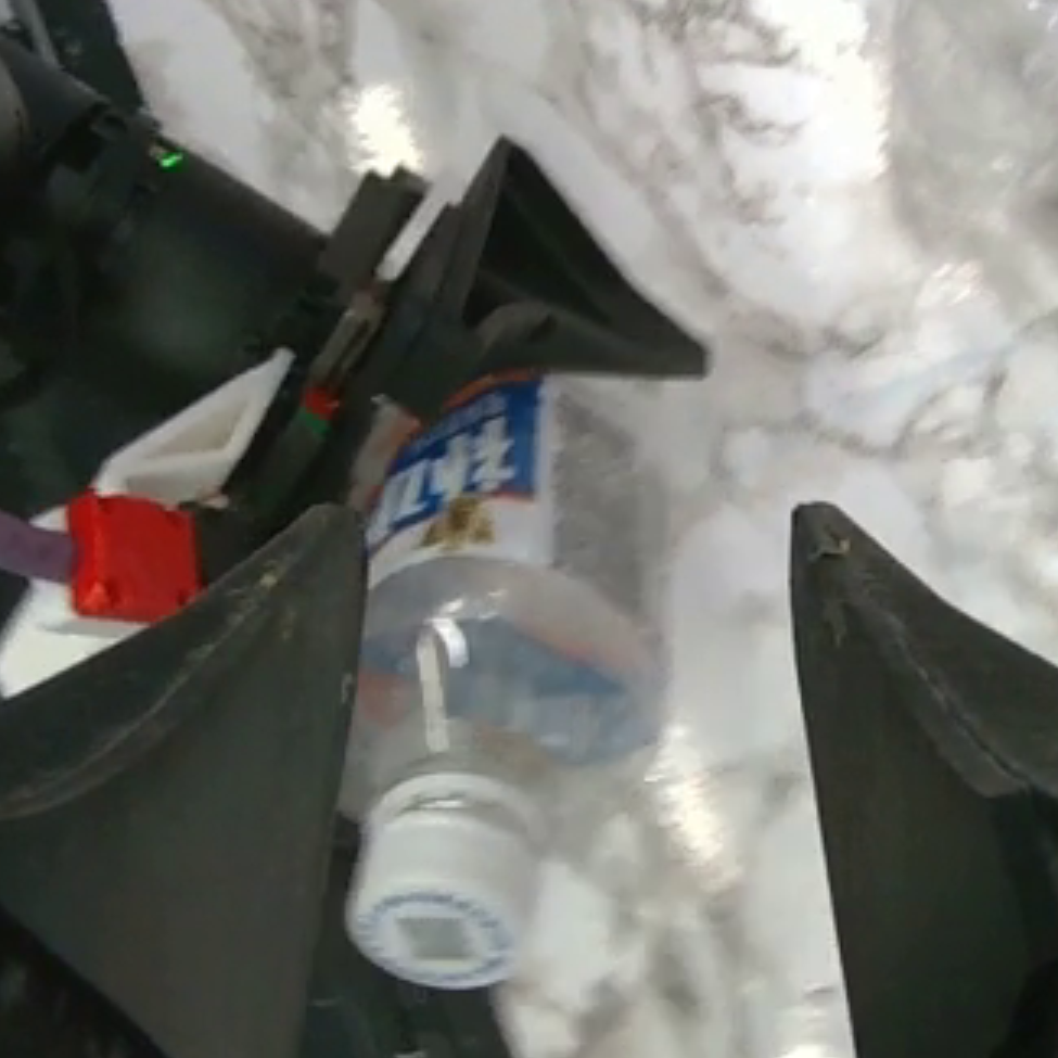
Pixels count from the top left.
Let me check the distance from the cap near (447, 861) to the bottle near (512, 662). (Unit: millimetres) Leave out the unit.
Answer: 36
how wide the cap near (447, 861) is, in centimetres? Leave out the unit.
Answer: 2.9
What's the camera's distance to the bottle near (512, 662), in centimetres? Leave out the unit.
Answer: 22.5
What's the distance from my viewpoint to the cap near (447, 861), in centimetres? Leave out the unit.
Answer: 20.2
